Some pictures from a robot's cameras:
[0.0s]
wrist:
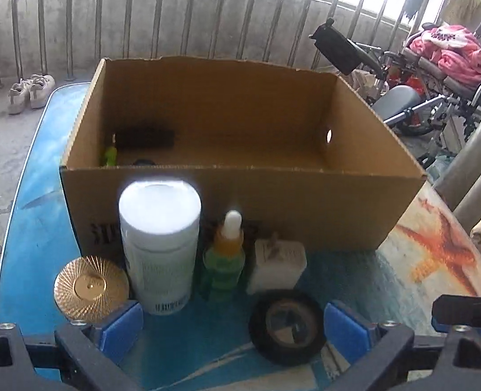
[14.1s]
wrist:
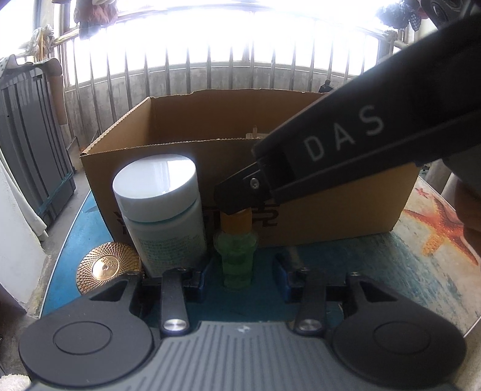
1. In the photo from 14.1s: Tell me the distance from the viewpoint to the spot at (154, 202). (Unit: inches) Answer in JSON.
{"value_in": 4.1}
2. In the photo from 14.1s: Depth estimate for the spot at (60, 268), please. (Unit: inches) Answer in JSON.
{"value_in": 6.8}
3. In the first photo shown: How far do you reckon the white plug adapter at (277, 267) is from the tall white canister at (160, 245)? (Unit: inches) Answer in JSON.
{"value_in": 3.9}
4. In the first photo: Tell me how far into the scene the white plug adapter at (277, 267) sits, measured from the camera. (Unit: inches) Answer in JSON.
{"value_in": 9.6}
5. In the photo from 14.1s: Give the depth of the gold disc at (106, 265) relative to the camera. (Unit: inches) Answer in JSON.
{"value_in": 5.3}
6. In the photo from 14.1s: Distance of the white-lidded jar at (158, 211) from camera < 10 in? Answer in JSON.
{"value": true}
